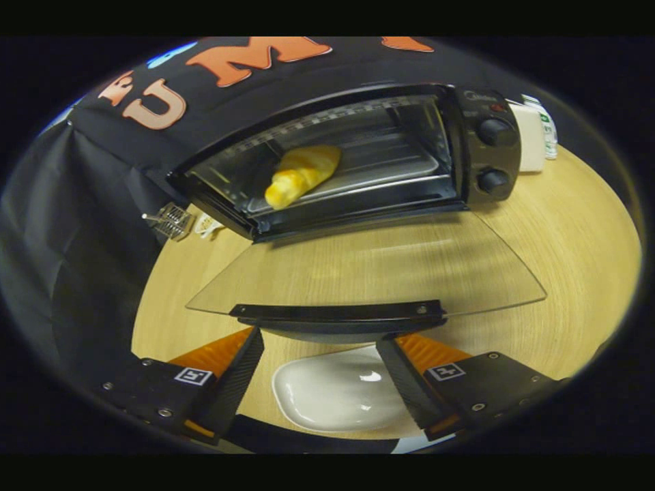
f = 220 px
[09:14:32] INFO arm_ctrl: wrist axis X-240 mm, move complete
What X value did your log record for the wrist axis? The log recorded X-240 mm for the wrist axis.
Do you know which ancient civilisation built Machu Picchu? Machu Picchu was built by the Inca in the 15th century, so it is not strictly ancient.
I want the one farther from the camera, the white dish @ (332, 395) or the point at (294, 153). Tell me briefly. It's the point at (294, 153).
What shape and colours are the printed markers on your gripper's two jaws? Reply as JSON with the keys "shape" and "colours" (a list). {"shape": "square", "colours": ["black", "white"]}
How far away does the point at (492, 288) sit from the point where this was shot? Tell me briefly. Its depth is about 17.7 centimeters.
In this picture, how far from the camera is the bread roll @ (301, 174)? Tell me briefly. 23.6 centimeters.
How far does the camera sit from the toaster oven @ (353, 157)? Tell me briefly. 27.1 centimeters from the camera.
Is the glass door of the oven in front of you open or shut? The oven's glass door is open, folded down towards you.
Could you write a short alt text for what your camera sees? A robot gripper faces a black toaster oven on a wooden table, with a white dish nearby and orange letters on a dark backdrop.
